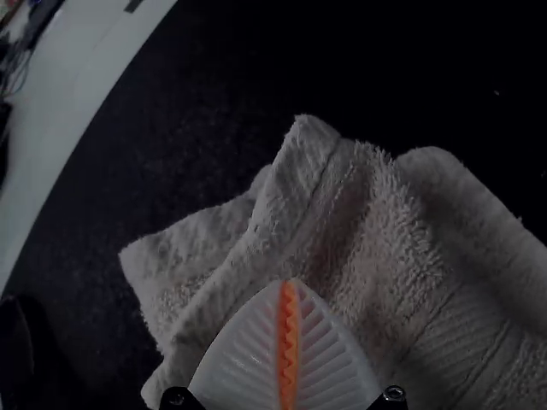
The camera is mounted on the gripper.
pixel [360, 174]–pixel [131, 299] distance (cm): 17.2
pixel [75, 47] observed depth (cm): 62.1
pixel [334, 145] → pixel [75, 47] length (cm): 61.8
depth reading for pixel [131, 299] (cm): 26.4
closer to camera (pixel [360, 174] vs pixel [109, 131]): pixel [360, 174]
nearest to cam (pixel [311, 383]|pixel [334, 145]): pixel [311, 383]
